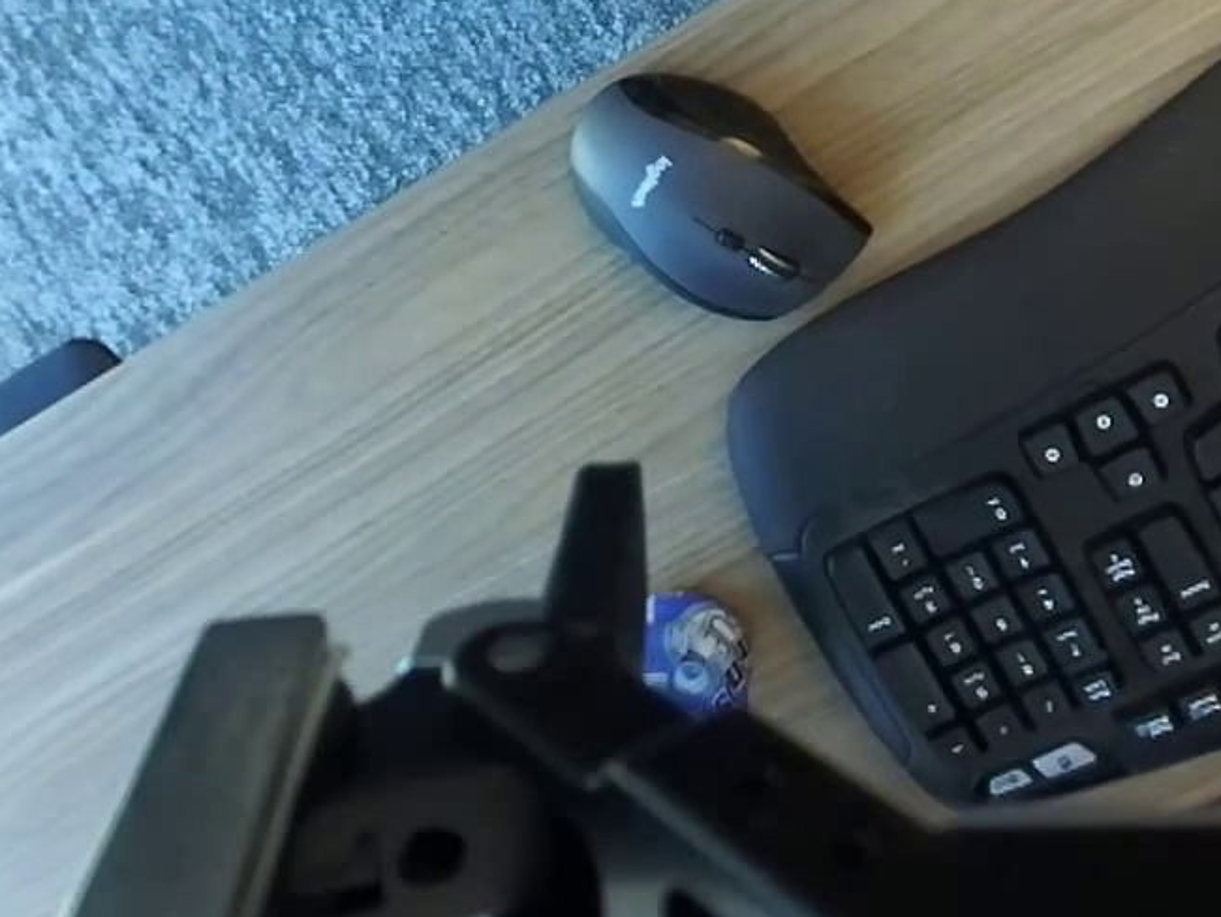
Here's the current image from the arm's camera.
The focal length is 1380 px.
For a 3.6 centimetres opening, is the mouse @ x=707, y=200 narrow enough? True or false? false
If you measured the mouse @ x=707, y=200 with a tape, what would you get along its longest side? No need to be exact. 10 centimetres
